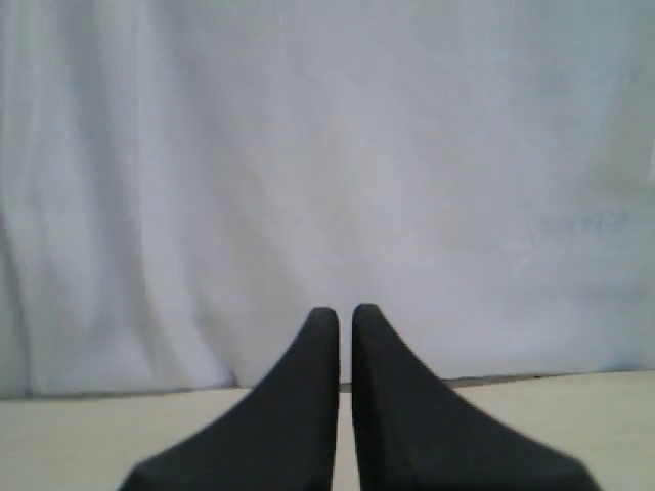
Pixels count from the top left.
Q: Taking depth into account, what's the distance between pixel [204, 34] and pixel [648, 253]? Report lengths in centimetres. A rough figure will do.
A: 64 cm
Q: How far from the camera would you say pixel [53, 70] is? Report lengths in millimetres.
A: 704 mm
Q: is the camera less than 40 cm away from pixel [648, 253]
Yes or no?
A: No
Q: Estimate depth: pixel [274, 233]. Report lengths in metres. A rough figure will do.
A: 0.70 m
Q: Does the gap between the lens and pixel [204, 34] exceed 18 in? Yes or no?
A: Yes
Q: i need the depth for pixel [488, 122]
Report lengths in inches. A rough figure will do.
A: 25 in
